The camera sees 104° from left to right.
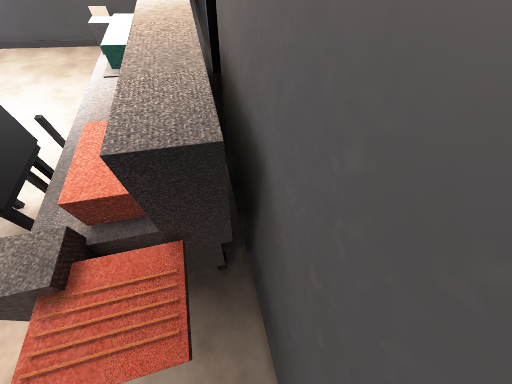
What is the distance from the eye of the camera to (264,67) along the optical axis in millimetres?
397

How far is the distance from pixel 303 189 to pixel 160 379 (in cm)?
123.1

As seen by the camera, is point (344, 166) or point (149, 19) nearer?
point (344, 166)

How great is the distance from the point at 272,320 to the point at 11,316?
873 mm

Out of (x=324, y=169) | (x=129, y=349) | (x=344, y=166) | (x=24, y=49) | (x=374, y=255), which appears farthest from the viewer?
(x=24, y=49)

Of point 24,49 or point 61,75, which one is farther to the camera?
point 24,49

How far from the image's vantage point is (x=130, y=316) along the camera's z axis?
55.6 cm

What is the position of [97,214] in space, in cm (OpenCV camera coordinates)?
(-53.9, 7.6, 68.6)

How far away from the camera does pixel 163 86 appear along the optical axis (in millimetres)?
516

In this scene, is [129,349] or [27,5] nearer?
[129,349]

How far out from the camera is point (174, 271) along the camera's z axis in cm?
62.2

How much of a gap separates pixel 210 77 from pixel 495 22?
211.1cm

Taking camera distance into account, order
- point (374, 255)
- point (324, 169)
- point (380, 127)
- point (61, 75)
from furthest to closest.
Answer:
point (61, 75) > point (324, 169) > point (374, 255) > point (380, 127)

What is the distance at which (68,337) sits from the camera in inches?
20.55

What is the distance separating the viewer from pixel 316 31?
217mm

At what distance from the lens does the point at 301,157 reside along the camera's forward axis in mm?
305

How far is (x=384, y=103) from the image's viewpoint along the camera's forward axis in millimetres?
152

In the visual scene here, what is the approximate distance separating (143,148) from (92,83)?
1636 mm

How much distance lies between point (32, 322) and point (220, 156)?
672 millimetres

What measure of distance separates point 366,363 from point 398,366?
0.061 m

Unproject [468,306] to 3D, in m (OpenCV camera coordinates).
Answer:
(0.127, 0.068, 0.120)

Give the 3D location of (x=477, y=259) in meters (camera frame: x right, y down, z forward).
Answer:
(0.123, 0.038, 0.112)

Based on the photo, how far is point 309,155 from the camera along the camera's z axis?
28.0cm
